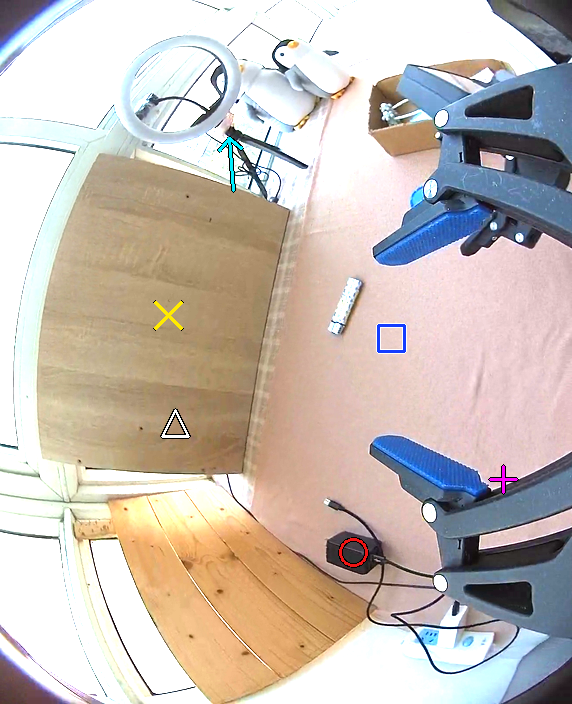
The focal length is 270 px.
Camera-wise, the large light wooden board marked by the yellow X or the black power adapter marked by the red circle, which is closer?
the black power adapter
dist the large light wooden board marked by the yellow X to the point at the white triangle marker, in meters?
0.183 metres
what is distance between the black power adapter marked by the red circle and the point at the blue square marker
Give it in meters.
0.273 metres
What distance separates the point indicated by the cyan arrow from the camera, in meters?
0.435 metres
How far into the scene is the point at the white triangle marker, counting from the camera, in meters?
0.424 metres
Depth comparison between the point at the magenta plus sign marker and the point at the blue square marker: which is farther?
the point at the blue square marker
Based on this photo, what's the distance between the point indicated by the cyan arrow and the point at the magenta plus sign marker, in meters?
0.727 metres
